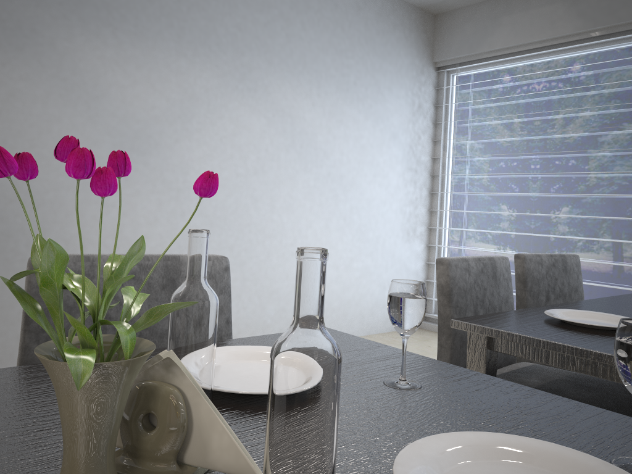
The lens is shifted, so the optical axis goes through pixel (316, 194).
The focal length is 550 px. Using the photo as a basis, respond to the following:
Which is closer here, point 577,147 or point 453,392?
point 453,392

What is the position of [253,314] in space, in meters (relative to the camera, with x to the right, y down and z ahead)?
(-0.37, 0.72, 3.27)

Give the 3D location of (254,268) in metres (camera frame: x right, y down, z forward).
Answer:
(-0.37, 0.45, 3.27)

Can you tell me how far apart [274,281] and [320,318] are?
3.03 metres

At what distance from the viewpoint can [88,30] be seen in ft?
8.58

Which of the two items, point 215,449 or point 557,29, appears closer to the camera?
point 215,449

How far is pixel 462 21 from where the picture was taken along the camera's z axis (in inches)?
165

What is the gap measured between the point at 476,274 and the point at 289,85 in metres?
2.21

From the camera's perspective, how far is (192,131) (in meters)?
2.99

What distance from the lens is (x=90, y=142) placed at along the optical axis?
2.63m

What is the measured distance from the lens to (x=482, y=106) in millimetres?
4196

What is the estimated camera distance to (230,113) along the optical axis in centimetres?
314

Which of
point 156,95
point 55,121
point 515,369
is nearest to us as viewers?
point 515,369

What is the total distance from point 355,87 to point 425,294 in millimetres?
3201

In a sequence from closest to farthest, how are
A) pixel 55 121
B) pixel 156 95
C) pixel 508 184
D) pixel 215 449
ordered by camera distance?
pixel 215 449, pixel 55 121, pixel 156 95, pixel 508 184

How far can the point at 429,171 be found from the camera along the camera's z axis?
14.3 feet

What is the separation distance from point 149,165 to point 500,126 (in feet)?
8.47

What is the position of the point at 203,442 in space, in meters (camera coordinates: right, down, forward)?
(-0.09, 0.20, 0.45)

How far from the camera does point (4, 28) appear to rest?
2.38 metres

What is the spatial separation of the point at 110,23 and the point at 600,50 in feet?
9.84

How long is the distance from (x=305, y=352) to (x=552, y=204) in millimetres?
3736

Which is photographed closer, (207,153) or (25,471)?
(25,471)

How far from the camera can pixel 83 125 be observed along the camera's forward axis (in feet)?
8.56
